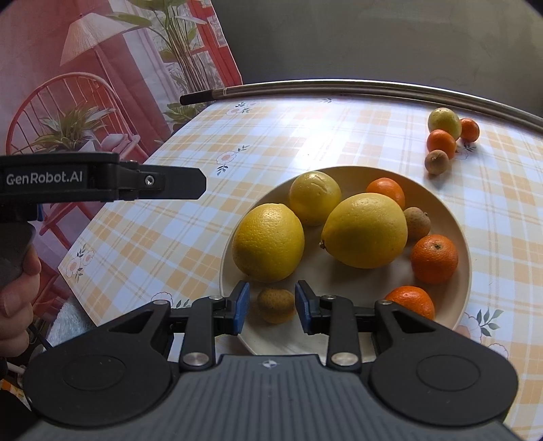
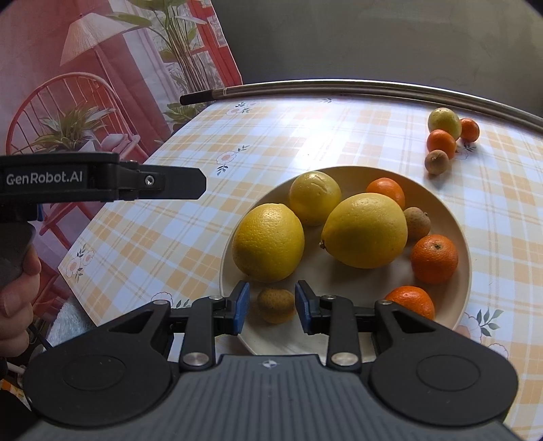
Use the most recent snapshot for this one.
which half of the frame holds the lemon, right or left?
right
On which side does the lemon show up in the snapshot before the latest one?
right
